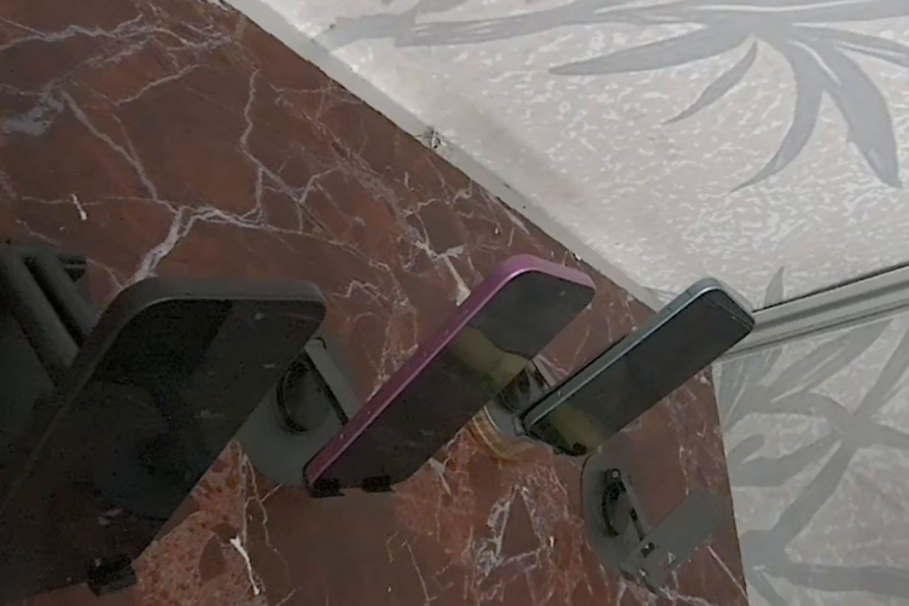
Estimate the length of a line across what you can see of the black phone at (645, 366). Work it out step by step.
True size ≈ 14.5 cm
Edges: (545, 441), (736, 299)
Apparent size = √((736 − 545)² + (441 − 299)²) = 238 px
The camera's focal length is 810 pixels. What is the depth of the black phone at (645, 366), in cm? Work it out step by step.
Depth = focal length × true size ÷ apparent size = 810 × 14.5 ÷ 238 = 49.3 cm
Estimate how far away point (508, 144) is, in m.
0.668
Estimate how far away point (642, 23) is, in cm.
56.2
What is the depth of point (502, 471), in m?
0.549
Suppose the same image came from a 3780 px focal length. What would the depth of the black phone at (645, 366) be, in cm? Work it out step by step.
Depth = focal length × true size ÷ apparent size = 3780 × 14.5 ÷ 238 = 230.3 cm
